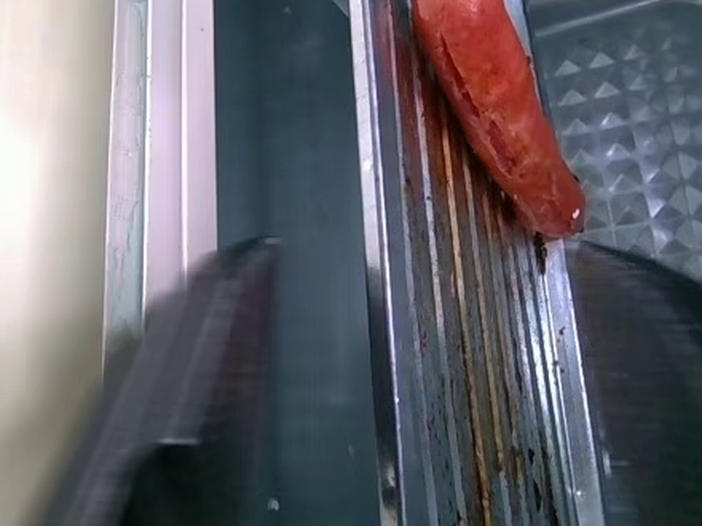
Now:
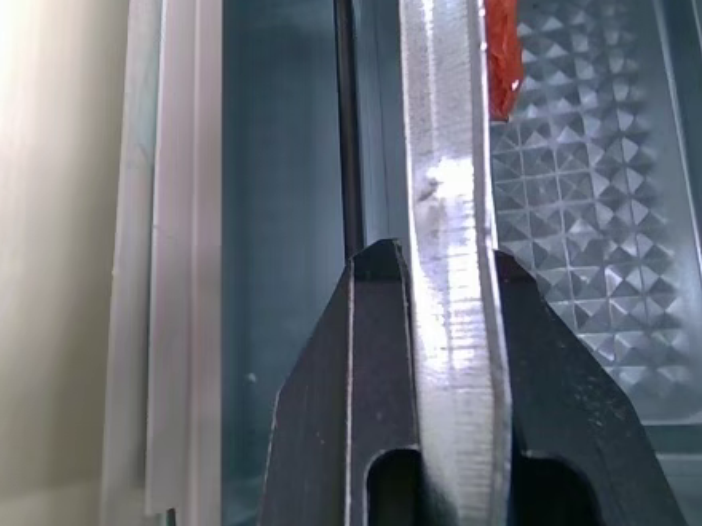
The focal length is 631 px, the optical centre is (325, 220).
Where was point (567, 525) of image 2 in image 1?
on the gripper
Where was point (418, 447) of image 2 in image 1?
moved
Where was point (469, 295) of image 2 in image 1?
moved
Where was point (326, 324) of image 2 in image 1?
on the gripper
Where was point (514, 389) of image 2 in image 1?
on the gripper
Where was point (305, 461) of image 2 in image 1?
on the gripper
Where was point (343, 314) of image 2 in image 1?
on the gripper
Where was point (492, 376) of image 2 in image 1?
moved
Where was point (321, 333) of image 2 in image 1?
on the gripper
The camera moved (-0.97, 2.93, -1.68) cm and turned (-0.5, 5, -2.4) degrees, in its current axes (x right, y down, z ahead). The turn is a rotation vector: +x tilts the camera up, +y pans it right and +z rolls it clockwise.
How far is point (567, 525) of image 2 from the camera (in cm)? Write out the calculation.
In image 1: it moves with the camera, so can't triangulate
Estimated depth ≈ 5.7 cm
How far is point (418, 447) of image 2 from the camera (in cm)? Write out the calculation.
In image 1: it moved, so can't triangulate
Estimated depth ≈ 6.0 cm
